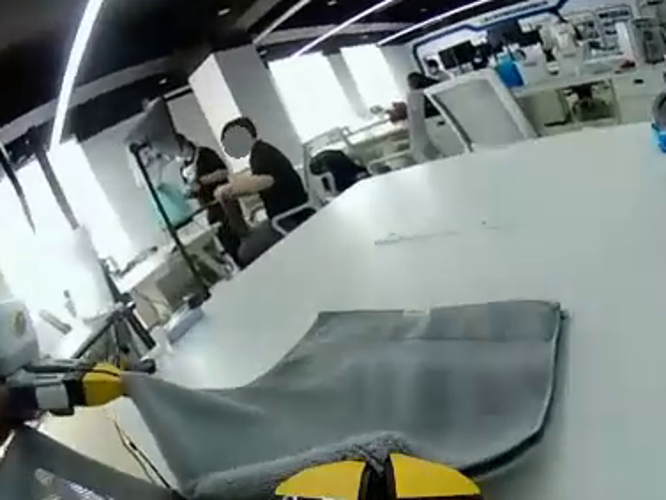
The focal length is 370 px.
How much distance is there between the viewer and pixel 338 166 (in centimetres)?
305.0

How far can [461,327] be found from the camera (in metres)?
0.365

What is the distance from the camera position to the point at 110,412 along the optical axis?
1.988 feet

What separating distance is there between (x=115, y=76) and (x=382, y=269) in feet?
14.673

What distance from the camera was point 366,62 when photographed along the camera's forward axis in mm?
6163

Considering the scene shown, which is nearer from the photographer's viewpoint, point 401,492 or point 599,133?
point 401,492

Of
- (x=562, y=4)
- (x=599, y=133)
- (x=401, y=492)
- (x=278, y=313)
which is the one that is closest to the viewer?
(x=401, y=492)

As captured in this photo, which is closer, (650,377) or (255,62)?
(650,377)

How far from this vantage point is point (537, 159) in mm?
796

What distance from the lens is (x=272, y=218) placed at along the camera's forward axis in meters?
2.508

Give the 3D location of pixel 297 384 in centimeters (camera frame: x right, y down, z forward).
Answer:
(-4.2, 15.2, 40.6)

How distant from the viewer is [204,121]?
5.052 metres

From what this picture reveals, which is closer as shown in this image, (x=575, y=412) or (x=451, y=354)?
(x=575, y=412)

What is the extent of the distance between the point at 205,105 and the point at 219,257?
9.900 ft

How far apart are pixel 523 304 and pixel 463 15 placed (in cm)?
723.1

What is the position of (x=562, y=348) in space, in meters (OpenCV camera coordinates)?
(0.210, 0.087, 0.288)

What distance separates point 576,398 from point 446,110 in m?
1.404

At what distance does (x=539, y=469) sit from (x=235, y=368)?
0.454m

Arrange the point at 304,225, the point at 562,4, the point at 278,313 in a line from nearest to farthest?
the point at 278,313 → the point at 304,225 → the point at 562,4

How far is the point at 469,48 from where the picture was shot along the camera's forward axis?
5.177 m

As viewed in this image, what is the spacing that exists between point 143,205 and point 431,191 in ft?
14.978

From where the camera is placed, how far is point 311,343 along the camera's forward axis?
0.498 m

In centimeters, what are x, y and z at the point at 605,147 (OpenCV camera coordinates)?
(63.0, -26.5, 69.0)
